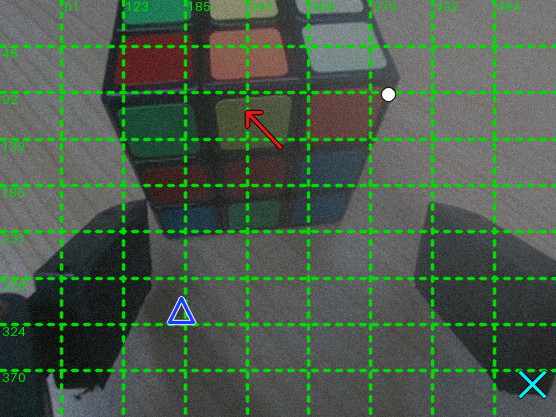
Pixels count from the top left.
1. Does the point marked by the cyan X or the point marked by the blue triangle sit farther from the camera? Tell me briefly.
The point marked by the blue triangle.
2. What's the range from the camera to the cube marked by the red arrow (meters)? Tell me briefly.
Close to 0.066 m.
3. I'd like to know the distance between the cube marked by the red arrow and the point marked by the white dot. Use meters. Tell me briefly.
Looks like 0.025 m.
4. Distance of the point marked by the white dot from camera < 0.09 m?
Yes.
